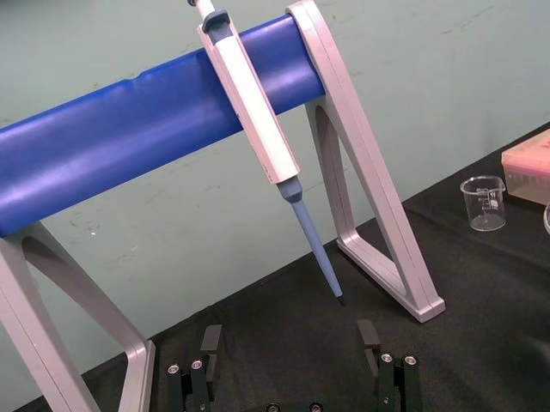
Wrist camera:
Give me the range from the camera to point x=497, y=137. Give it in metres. 0.870 metres
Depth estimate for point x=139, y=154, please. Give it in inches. 9.6 inches
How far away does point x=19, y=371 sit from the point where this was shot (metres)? 0.697 metres
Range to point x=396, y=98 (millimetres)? 752 millimetres
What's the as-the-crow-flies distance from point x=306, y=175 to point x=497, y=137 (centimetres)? 53.2 centimetres
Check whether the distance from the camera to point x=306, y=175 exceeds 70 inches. no
